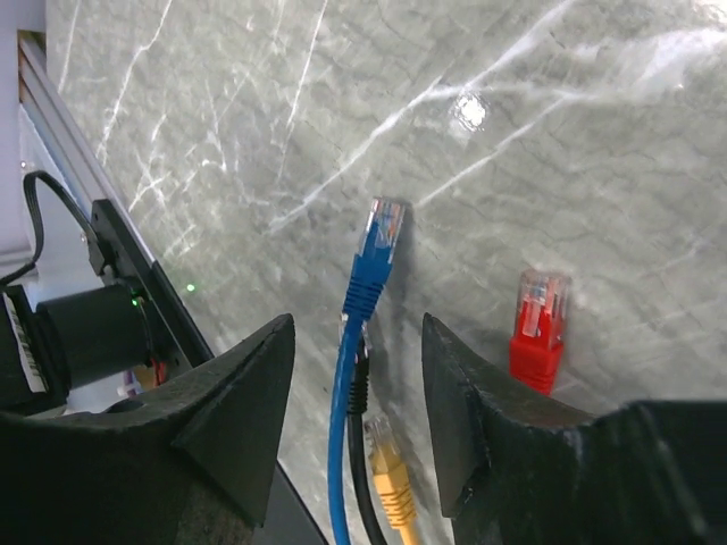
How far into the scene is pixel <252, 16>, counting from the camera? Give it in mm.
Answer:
about 190 mm
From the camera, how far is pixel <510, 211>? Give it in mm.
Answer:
about 134 mm
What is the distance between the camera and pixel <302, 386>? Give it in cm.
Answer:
about 22.9 cm
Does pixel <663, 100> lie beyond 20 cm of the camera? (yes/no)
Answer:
no
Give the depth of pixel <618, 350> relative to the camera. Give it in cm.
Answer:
about 12.2 cm
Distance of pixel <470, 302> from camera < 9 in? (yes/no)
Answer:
yes
